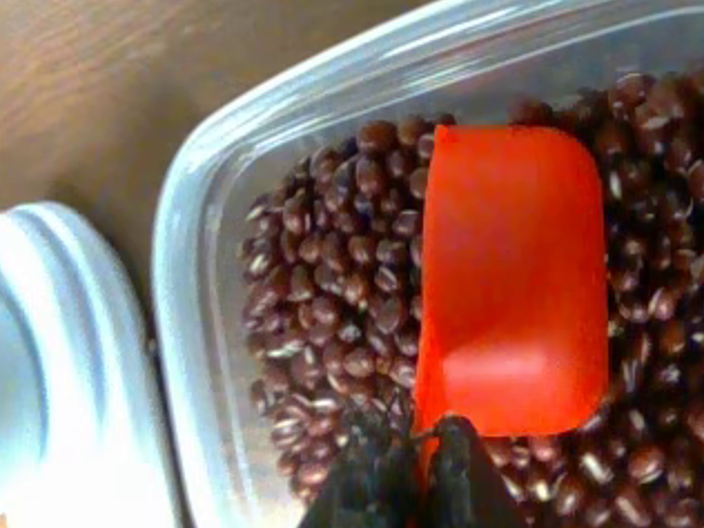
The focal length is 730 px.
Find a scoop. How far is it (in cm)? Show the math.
Pixel: (511, 373)
Endpoints: (511, 128), (511, 435)
Span in pixels = 435 - 128 = 307 px
True span ≈ 4.8 cm
Distance = focal length · true span / span in pixels = 730 · 4.8 / 307 = 11.4 cm
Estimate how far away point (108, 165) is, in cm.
33.5
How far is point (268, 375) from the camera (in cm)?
16.8
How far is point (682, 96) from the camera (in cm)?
11.3
